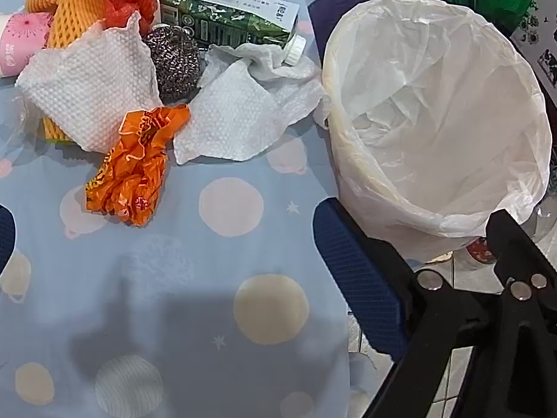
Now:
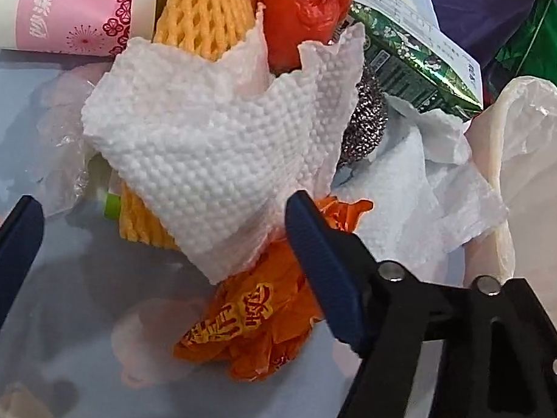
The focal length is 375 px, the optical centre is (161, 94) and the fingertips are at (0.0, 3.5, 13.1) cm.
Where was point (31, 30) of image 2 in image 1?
[7, 63]
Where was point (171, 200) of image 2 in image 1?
[51, 105]
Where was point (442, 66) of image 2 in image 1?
[245, 15]
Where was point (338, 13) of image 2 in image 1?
[131, 10]
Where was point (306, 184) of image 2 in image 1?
[145, 102]
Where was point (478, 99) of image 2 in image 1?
[284, 27]
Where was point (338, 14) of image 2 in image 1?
[131, 10]
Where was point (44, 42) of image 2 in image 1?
[14, 68]
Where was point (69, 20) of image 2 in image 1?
[24, 54]
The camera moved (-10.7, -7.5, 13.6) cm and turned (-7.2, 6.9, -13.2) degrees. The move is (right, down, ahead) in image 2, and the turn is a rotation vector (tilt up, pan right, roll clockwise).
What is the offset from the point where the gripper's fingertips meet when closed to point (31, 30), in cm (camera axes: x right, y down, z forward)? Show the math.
Match in image 1: (7, 63)
Lens distortion: too large to triangulate
Depth by eye ≈ 17.1 cm
Right of the camera ≈ -6.2 cm
Down from the camera ≈ -3.1 cm
From the fingertips = (right, down, depth) − fingertips = (-6.2, -3.1, 17.1) − (0.0, 3.5, 13.1) = (-6.2, -6.6, 4.0) cm
Between the fingers? no
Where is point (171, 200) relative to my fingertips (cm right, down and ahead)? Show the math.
Match in image 1: (51, 105)
Lens distortion: small
Without the rotation = (51, 105) rotated by (7.2, -6.9, 13.2) degrees = (5, 25)
Parallax in y = 25 − 200 = -175 px
Pixels from centre = 25 − 94 = -69 px
Depth = (focal length × move down − pixels from centre × move ahead) / parallax = (375 × (-7.5) − (-69) × 13.6) / (-175) = (-2812.5 − (-938.4)) / (-175) = -1874.1 / (-175) = 10.7 cm
Right of the camera = (x − centre x) × depth / focal length = (171 − 161) × 10.7 / 375 = 0.3 cm
Down from the camera = (y − centre y) × depth / focal length = (200 − 94) × 10.7 / 375 = 3.0 cm
From the fingertips = (right, down, depth) − fingertips = (0.3, 3.0, 10.7) − (0.0, 3.5, 13.1) = (0.3, -0.5, -2.4) cm
Between the fingers? yes
